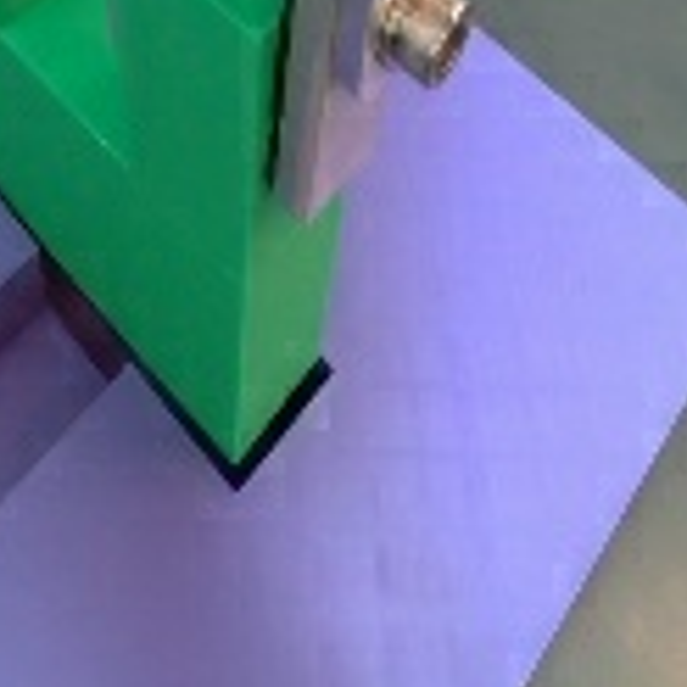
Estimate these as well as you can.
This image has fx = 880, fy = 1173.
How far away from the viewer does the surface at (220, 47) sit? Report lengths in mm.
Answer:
approx. 126 mm
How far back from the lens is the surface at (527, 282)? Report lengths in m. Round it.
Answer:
approx. 0.23 m
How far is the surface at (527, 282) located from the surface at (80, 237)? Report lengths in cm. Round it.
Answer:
approx. 11 cm
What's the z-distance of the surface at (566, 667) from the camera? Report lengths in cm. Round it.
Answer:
approx. 25 cm
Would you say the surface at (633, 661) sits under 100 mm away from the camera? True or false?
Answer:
false
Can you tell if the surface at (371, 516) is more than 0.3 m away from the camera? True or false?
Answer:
false
